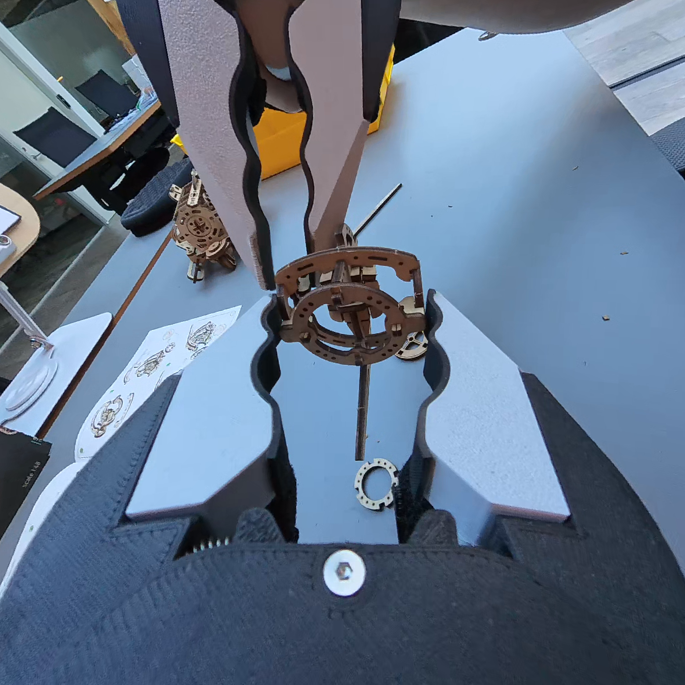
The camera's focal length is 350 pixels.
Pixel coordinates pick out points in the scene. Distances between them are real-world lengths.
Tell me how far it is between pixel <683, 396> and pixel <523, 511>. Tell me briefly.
Around 145 millimetres.
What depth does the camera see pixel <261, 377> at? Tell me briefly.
Somewhere near 98 millimetres.
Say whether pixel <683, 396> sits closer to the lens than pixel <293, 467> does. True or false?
True
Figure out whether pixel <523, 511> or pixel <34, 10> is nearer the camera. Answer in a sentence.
Pixel <523, 511> is the nearer one.
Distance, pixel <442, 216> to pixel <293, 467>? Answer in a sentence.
I get 226 millimetres.
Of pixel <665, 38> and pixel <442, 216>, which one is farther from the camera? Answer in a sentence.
Pixel <665, 38>, it's more distant.
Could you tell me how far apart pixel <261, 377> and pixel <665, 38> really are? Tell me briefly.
Close to 2320 millimetres.
